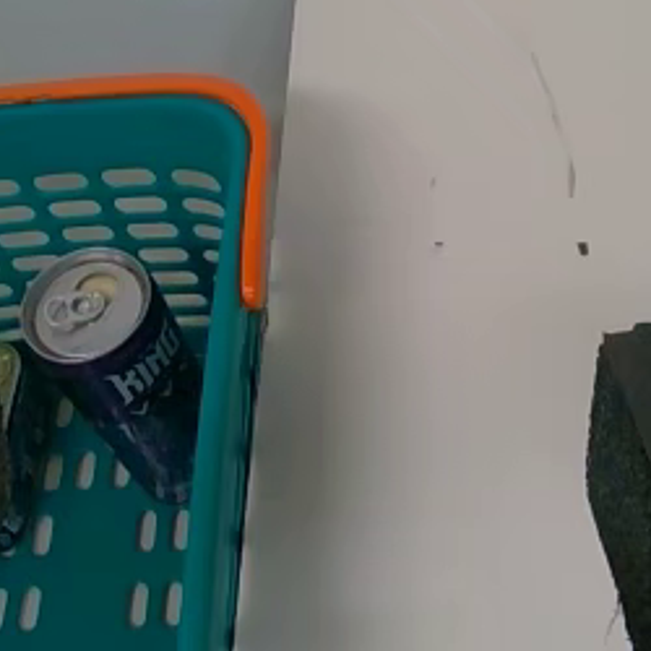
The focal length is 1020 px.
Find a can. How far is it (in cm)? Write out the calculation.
Location: (100, 326)
Edge pixels: (83, 411), (181, 333)
Apparent span = √((181 - 83)² + (411 - 333)²) = 125 px
Physical span ≈ 5.1 cm
Distance from the camera = focal length × physical span / apparent span = 1020 × 5.1 / 125 = 41.6 cm
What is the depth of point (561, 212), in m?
0.42
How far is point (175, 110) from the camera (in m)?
0.43
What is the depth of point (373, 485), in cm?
36.6
